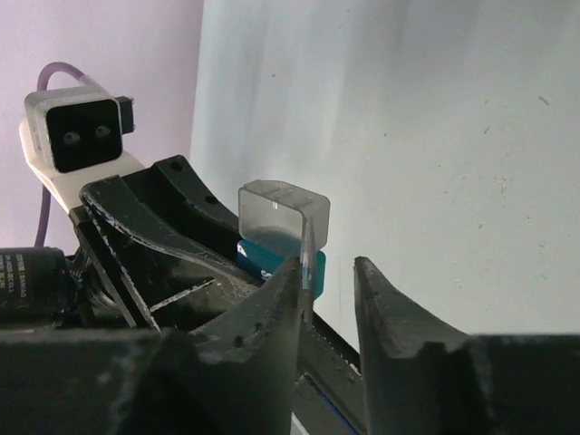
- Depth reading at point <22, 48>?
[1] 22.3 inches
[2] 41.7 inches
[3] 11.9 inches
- 1
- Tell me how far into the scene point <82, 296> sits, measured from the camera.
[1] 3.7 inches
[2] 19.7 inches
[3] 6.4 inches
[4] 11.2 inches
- 4
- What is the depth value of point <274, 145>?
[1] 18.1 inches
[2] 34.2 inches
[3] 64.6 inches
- 1
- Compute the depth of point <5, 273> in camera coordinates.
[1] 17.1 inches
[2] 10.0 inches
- 2
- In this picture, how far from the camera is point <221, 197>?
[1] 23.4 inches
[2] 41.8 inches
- 1
